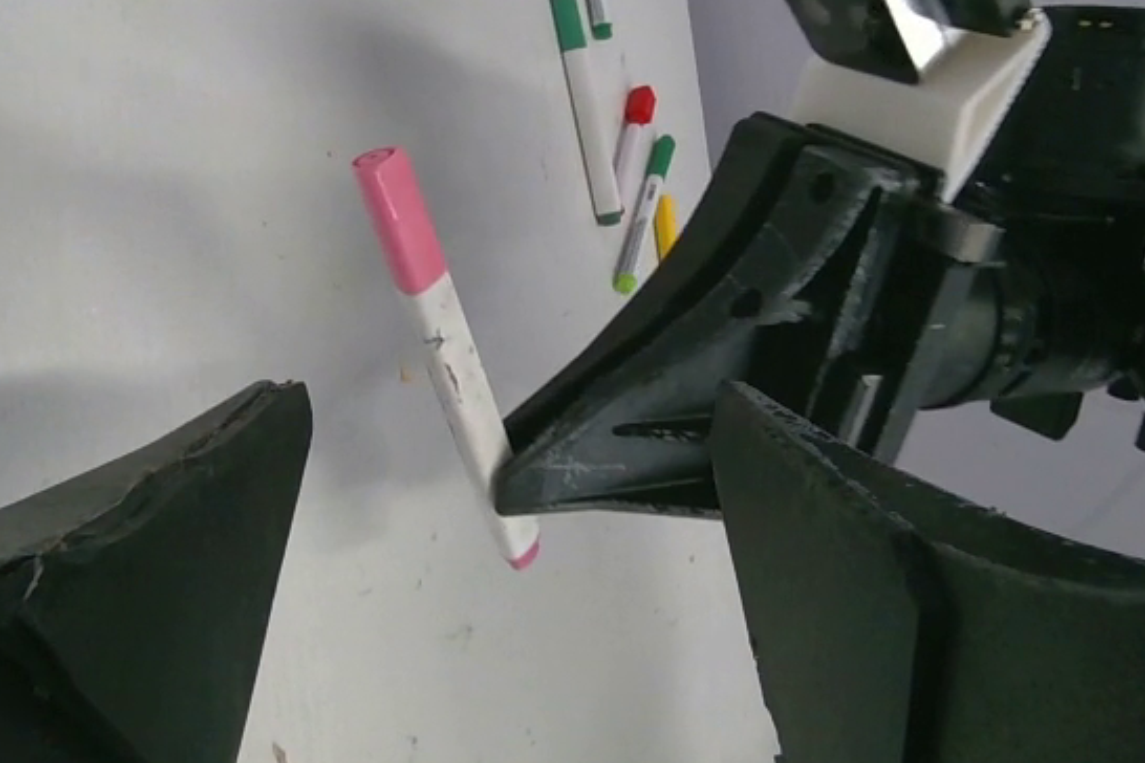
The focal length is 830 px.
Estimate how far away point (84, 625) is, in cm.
7.5
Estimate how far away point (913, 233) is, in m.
0.19
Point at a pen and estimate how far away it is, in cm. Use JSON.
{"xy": [659, 170], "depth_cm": 50.7}
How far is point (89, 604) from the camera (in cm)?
7.6
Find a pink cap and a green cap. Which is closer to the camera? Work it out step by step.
Pink cap: pixel (384, 170), depth ≈ 16.8 cm
Green cap: pixel (567, 13), depth ≈ 41.6 cm
Comparison: 16.8 < 41.6
Closer to the camera: pink cap
